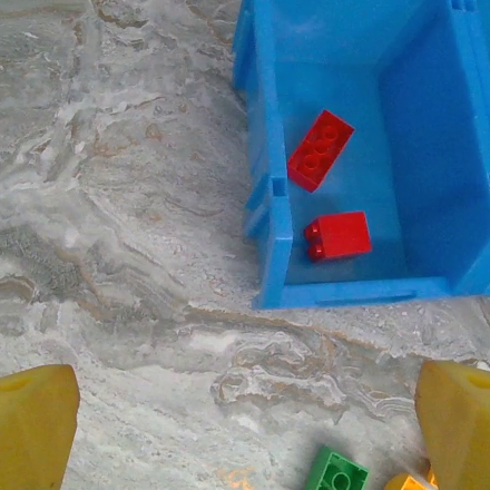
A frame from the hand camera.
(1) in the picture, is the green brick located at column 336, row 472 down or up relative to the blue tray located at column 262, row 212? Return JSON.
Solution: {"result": "down"}
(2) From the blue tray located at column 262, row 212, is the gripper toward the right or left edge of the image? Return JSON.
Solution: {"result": "left"}
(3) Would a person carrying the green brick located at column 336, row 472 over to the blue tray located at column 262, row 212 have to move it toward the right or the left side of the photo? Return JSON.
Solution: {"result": "left"}
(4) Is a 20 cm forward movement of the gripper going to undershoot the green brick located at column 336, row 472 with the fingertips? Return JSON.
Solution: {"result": false}
